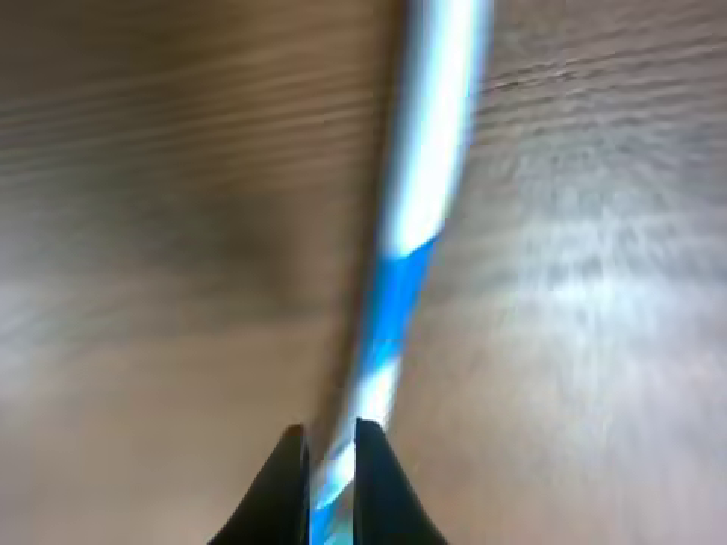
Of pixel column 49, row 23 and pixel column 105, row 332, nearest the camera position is pixel column 49, row 23.
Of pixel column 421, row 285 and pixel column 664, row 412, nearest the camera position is pixel column 421, row 285.
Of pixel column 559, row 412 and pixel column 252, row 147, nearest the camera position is pixel column 252, row 147.
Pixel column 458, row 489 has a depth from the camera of 15.0 centimeters.
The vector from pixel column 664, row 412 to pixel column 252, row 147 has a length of 12.2 centimeters.
